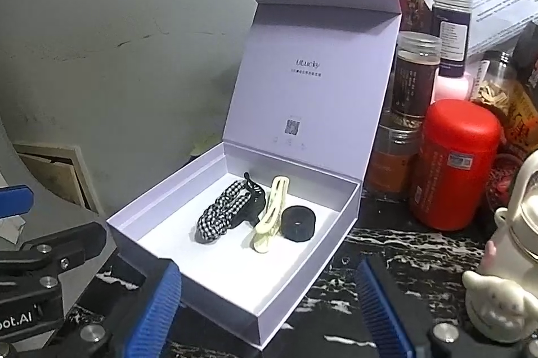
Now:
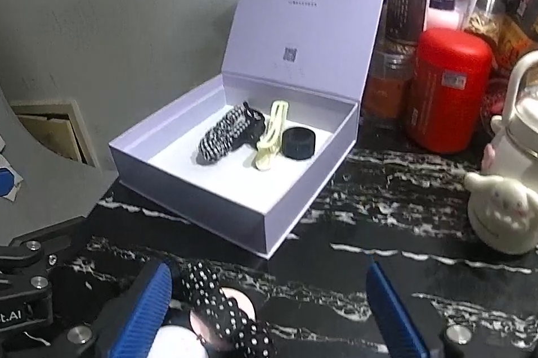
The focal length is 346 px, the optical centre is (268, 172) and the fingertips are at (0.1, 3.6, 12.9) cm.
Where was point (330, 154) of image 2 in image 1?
[328, 240]
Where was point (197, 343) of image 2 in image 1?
out of view
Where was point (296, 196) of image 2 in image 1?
[293, 286]
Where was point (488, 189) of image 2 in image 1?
[485, 289]
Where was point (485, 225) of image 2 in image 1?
[481, 318]
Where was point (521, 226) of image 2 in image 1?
[515, 325]
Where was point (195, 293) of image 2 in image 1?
out of view
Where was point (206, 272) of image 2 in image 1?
out of view
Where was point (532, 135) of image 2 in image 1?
[535, 239]
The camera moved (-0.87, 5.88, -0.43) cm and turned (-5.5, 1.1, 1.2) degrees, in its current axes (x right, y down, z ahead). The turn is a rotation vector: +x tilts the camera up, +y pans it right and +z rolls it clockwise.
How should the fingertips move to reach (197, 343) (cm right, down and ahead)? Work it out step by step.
In image 1: out of view, so can't triangulate
Depth by eye ~ 22.2 cm
Right of the camera ~ -5.1 cm
Down from the camera ~ 12.2 cm
From the fingertips = (right, down, depth) - fingertips = (-5.1, 12.2, 22.2) - (0.1, 3.6, 12.9) = (-5.2, 8.6, 9.3) cm
Would the fingertips close on that exact spot? no
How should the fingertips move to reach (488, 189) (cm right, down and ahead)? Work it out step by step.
In image 1: (485, 289)
Lens distortion: too large to triangulate
Depth by eye ~ 26.1 cm
Right of the camera ~ 19.4 cm
Down from the camera ~ 1.5 cm
From the fingertips = (right, down, depth) - fingertips = (19.4, 1.5, 26.1) - (0.1, 3.6, 12.9) = (19.3, -2.1, 13.2) cm
Would the fingertips close on that exact spot? no
